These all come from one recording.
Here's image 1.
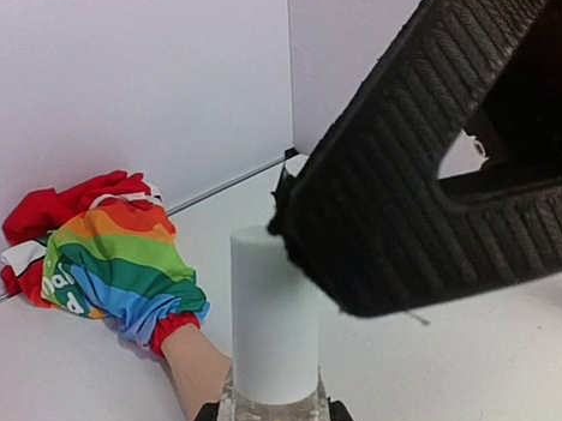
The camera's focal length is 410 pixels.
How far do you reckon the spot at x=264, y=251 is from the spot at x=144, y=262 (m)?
0.401 m

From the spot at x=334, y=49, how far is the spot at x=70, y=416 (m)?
0.749 m

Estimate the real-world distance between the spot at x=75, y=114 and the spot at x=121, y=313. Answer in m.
0.321 m

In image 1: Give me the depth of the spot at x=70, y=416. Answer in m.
0.336 m

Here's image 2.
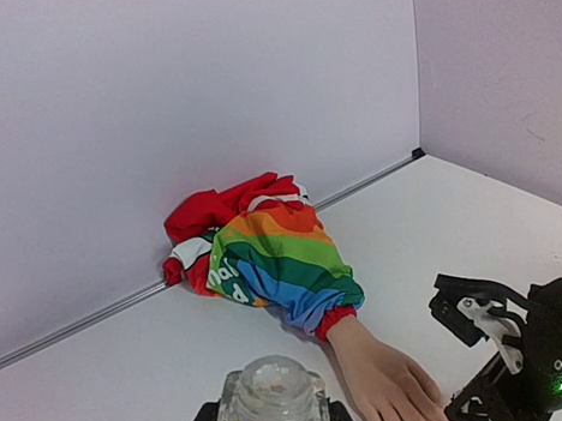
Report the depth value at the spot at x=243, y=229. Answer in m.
0.615 m

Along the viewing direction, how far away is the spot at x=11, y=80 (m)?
0.449 m

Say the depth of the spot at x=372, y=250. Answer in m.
0.655 m

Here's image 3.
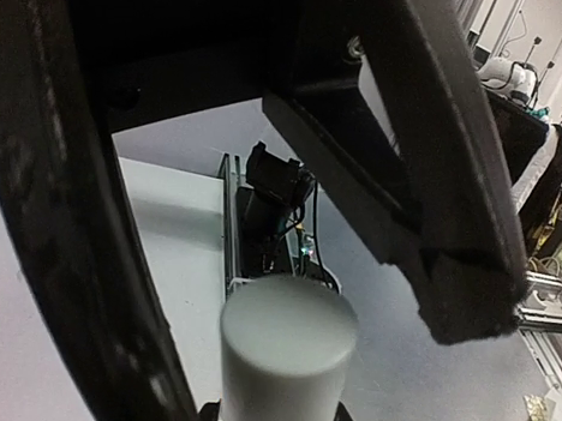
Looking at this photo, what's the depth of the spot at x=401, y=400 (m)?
0.439 m

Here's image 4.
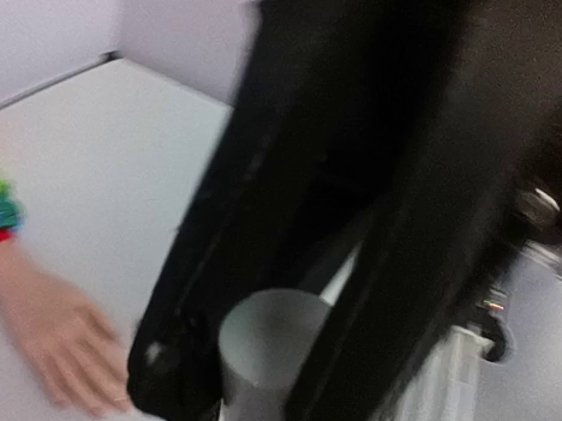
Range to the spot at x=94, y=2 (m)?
0.710 m

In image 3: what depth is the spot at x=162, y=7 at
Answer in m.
0.078 m

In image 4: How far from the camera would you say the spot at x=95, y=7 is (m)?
0.716 m

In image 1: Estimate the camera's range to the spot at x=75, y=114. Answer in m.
0.551 m

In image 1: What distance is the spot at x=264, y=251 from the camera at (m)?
0.070 m

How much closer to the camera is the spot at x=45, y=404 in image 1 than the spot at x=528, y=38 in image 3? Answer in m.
3.501 m

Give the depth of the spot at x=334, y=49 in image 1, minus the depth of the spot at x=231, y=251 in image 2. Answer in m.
0.164 m

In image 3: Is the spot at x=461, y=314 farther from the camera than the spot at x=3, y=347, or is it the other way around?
The spot at x=3, y=347

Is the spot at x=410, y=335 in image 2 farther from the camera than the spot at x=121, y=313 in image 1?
Yes

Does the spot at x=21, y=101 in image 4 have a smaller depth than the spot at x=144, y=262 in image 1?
No

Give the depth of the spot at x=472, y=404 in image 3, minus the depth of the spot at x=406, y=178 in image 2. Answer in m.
-0.377 m

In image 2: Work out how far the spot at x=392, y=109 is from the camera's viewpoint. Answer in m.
0.873 m

